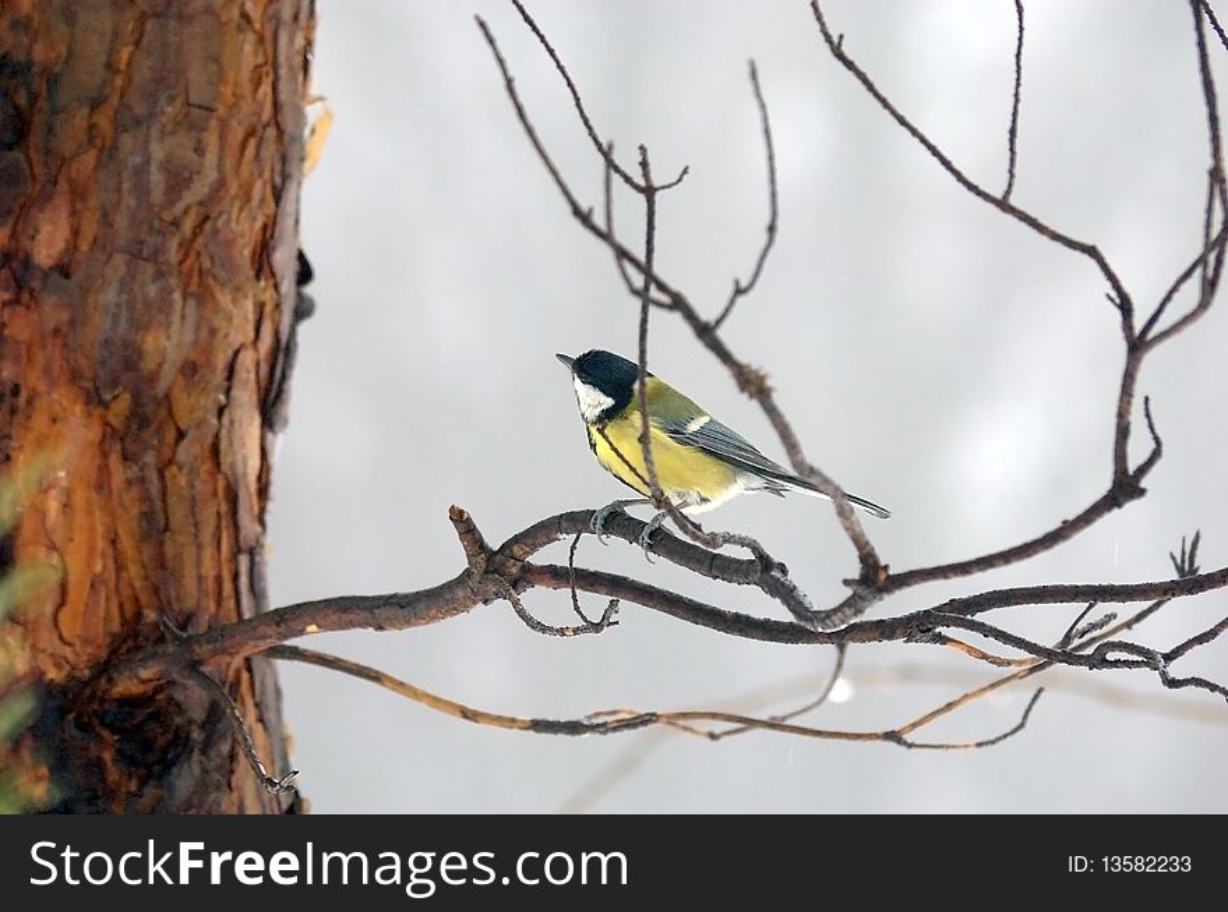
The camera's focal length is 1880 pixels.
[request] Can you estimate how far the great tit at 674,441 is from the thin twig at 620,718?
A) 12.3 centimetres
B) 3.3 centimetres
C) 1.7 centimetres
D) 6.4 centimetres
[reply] A)
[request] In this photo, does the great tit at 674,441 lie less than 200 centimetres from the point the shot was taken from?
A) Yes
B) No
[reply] A)
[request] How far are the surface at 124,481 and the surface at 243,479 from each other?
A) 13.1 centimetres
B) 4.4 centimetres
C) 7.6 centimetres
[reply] B)
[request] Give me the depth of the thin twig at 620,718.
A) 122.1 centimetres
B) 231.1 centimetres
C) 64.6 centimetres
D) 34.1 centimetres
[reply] C)
